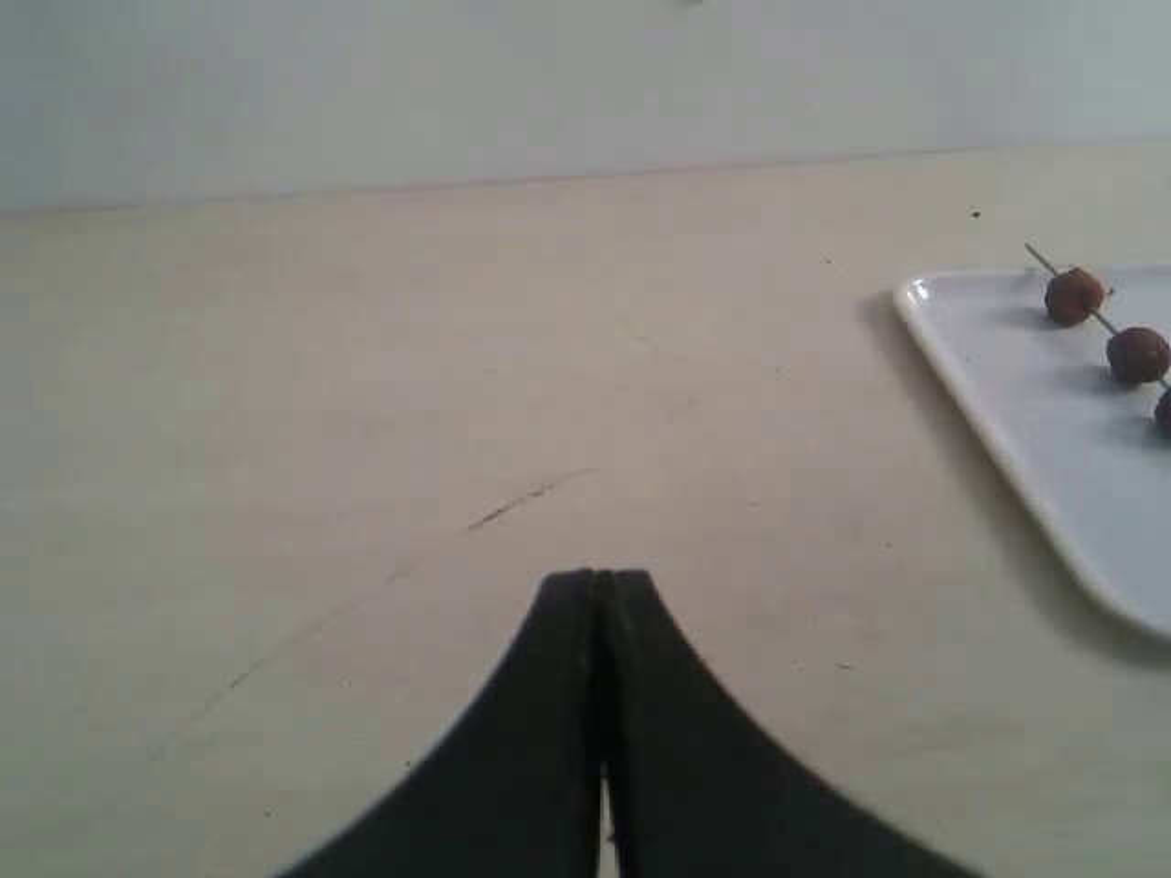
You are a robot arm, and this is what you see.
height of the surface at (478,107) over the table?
5.6 centimetres

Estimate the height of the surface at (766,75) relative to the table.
6.3 centimetres

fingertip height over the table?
16.2 centimetres

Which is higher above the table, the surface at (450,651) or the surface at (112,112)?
The surface at (112,112)

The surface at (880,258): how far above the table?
0.0 centimetres

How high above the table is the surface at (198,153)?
3.7 centimetres

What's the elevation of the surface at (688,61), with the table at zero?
7.7 centimetres

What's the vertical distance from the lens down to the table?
25.8 centimetres

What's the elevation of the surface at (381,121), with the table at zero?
5.1 centimetres

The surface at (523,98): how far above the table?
6.0 centimetres

